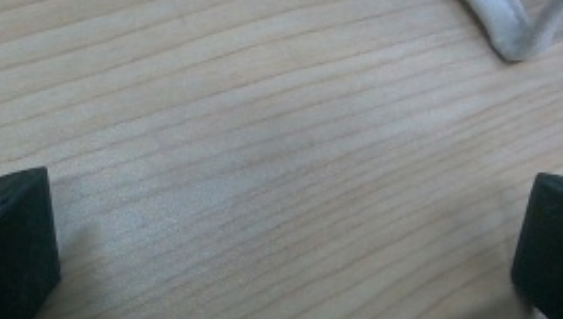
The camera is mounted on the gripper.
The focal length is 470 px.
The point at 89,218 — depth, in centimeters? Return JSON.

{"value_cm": 10.3}

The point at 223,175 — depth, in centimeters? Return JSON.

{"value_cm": 11.1}

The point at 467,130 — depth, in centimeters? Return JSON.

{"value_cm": 12.2}

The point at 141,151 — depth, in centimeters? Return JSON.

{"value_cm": 11.1}

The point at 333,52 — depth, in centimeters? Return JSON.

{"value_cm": 12.9}

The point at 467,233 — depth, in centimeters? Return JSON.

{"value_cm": 11.0}

